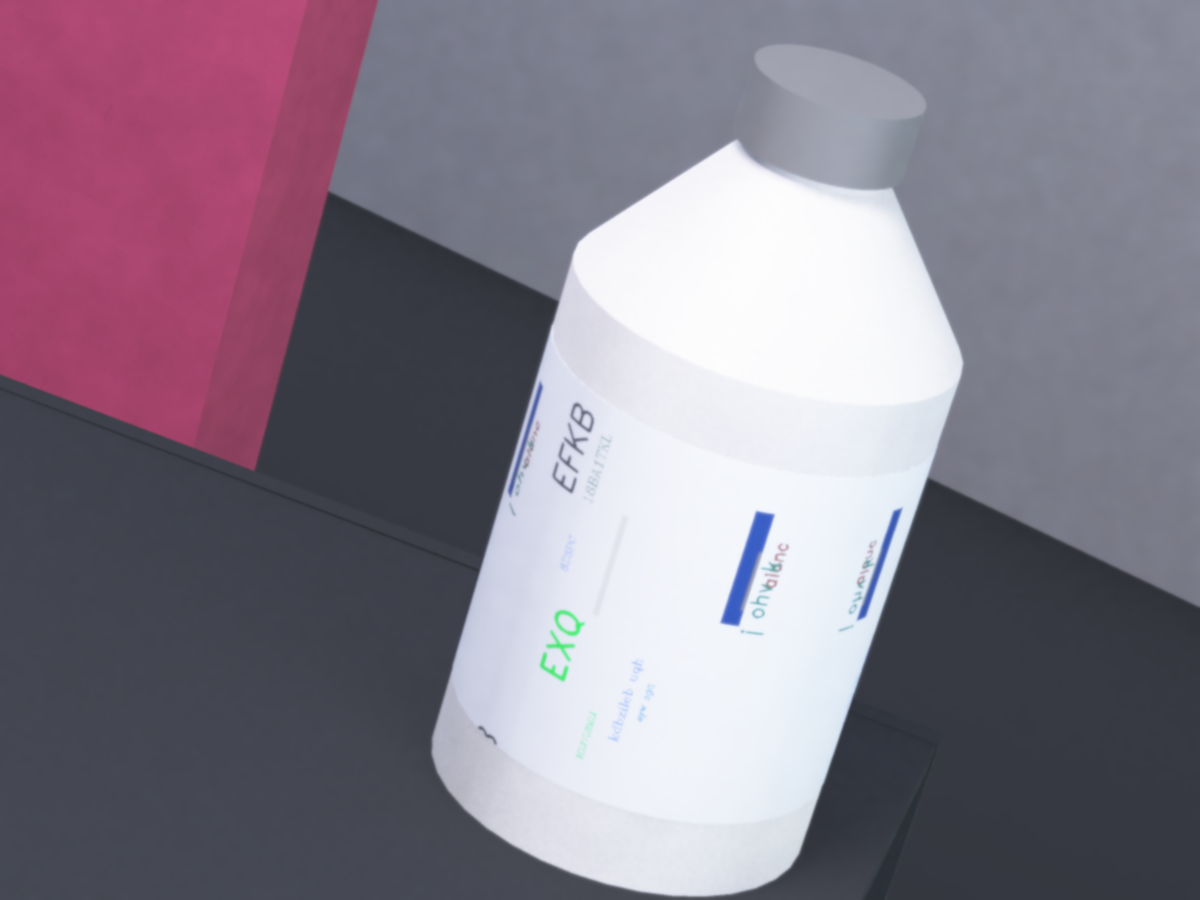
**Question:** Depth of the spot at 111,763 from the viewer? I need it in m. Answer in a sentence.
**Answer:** The distance between the lens and the spot at 111,763 is 0.71 m.

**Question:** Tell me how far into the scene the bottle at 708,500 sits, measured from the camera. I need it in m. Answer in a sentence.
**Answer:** Judging by eye, the bottle at 708,500 is 0.68 m from the camera.

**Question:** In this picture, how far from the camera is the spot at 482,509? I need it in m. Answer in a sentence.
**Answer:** The spot at 482,509 sits 3.83 m from the camera.

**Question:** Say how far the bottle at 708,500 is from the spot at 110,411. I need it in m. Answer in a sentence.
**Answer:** The bottle at 708,500 and the spot at 110,411 are 1.41 m apart.

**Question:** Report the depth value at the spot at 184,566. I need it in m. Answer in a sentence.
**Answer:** The spot at 184,566 has a depth from the camera of 0.78 m.

